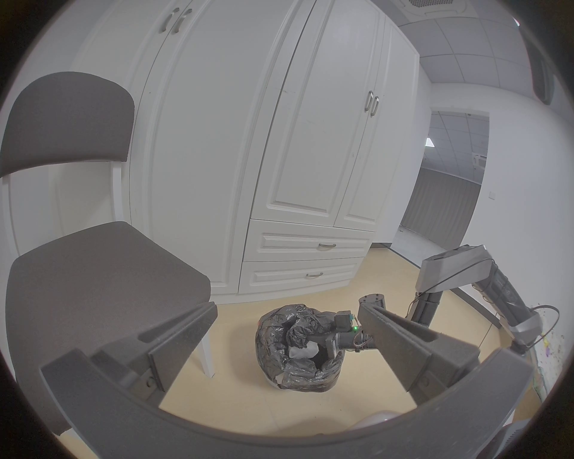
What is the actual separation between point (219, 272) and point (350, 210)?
65.5 cm

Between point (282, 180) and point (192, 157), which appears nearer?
point (192, 157)

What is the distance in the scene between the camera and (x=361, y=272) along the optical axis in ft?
4.308

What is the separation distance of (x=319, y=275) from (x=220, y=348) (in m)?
0.609

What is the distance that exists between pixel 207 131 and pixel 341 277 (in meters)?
1.024

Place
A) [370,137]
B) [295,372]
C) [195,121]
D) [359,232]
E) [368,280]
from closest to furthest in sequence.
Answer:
[295,372] → [195,121] → [370,137] → [359,232] → [368,280]

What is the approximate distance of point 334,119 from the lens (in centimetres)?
49.4

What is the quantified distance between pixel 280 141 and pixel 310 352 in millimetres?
623

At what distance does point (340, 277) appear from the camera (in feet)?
3.133

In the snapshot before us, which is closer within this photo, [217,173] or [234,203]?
[217,173]

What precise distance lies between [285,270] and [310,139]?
1.859 feet

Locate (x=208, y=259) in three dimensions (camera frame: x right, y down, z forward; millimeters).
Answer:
(-291, 111, 534)

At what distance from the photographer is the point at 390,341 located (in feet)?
0.172

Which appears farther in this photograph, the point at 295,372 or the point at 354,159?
the point at 354,159

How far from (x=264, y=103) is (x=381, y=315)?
54.7 cm

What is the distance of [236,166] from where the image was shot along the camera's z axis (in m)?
0.442

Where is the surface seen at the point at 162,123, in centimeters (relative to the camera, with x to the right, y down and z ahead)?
(-34.0, -29.1, 29.7)

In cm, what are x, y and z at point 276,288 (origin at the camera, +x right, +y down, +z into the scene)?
(-5.4, 29.2, 74.7)

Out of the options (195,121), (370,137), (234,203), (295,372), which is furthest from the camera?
(370,137)

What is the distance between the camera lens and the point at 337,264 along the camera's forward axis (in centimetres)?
87.1

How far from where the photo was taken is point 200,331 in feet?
0.232

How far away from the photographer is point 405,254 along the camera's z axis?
7.213 ft

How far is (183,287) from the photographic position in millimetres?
203
